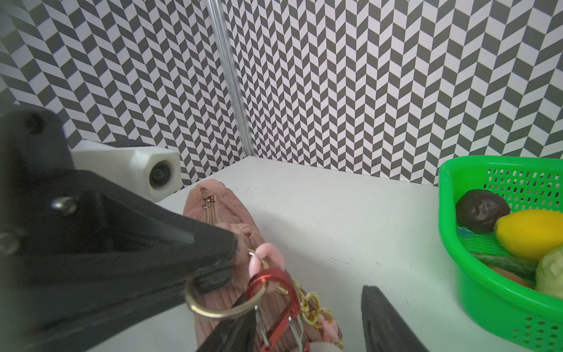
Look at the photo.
On the horizontal axis of the image, the gripper is positioned relative to the basket at column 515, row 312 on the left.
Taking the small reddish clasp at column 270, row 275 as reference, the basket at column 515, row 312 appears on the right side in the photo.
Pushing the small reddish clasp at column 270, row 275 to the basket at column 515, row 312 moves it, in depth from the camera, farther
